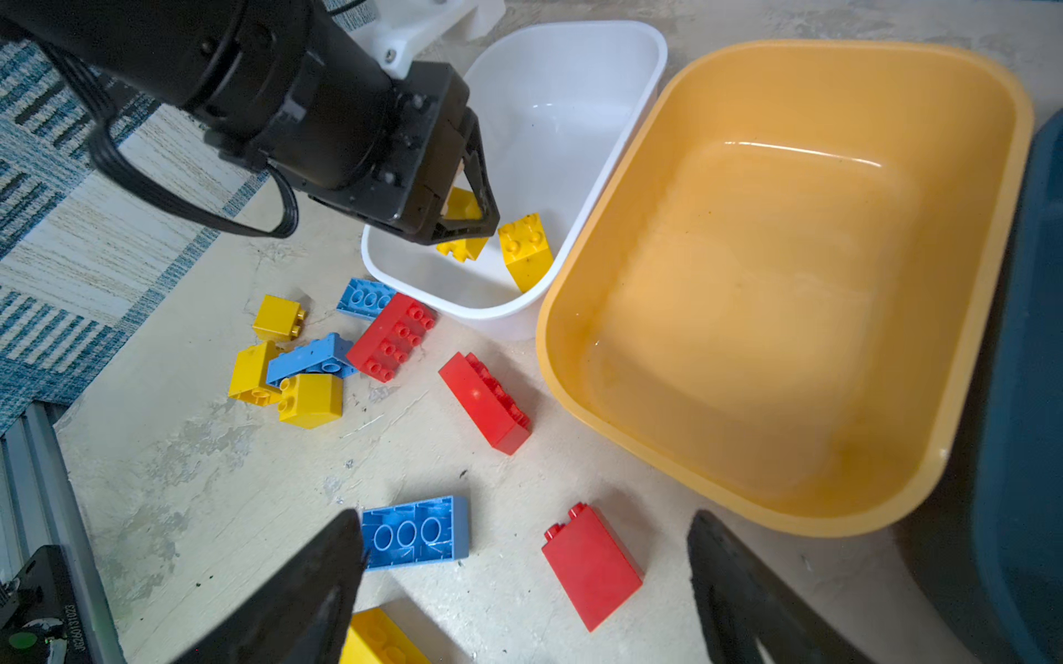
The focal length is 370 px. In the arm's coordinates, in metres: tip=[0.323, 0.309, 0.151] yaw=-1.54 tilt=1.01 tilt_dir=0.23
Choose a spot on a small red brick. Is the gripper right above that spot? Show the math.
Small red brick: at (592, 565)
Where the gripper would land: (592, 549)
Offset right in the picture ≈ -0.001 m
Offset up in the picture ≈ -0.007 m
Picture right, in the arm's axes = (cos(yaw), sin(yaw)) = (cos(-1.54), sin(-1.54)) = (0.031, -1.000)
Picture up, in the arm's axes = (-sin(yaw), cos(yaw)) = (1.000, 0.031)
Move = offset right · picture right + offset up · picture up = -0.001 · (0.031, -1.000) + (-0.007) · (1.000, 0.031) = (-0.007, 0.001) m
New position = tip + move = (0.323, 0.309) + (-0.007, 0.001) = (0.316, 0.310) m
Distance to move = √((-0.007)² + 0.001²) = 0.007 m
Lined up (within 0.02 m)? 0.007 < 0.02, so yes
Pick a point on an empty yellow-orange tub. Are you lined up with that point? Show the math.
Empty yellow-orange tub: at (805, 288)
Where the gripper would land: (592, 549)
Offset right in the picture ≈ 0.137 m
Offset up in the picture ≈ 0.130 m
Picture right, in the arm's axes = (cos(yaw), sin(yaw)) = (cos(-1.54), sin(-1.54)) = (0.031, -1.000)
Picture up, in the arm's axes = (-sin(yaw), cos(yaw)) = (1.000, 0.031)
Move = offset right · picture right + offset up · picture up = 0.137 · (0.031, -1.000) + 0.130 · (1.000, 0.031) = (0.134, -0.133) m
New position = tip + move = (0.323, 0.309) + (0.134, -0.133) = (0.457, 0.176) m
Distance to move = √(0.134² + (-0.133)²) = 0.189 m
Lined up (within 0.02 m)? 0.189 ≥ 0.02, so no
